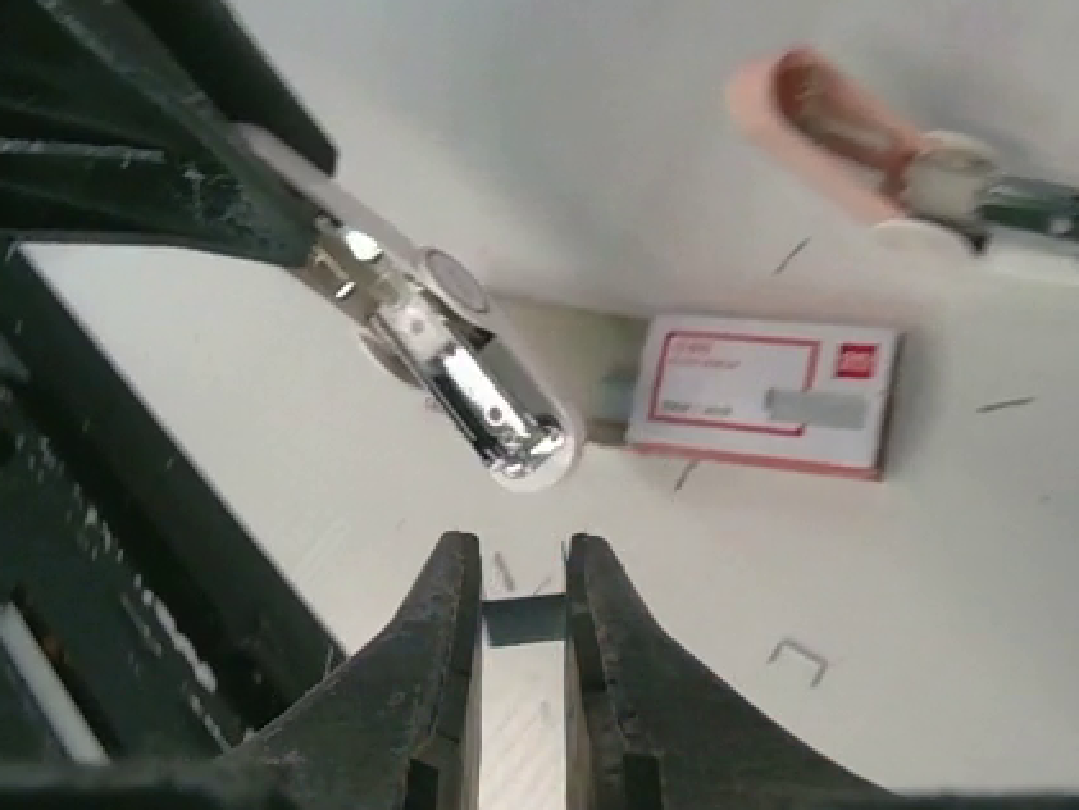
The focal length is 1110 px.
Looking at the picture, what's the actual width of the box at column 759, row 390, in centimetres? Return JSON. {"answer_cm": 4}
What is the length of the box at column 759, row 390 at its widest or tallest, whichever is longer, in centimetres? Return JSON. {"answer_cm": 7}
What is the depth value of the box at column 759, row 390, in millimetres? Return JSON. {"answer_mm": 290}
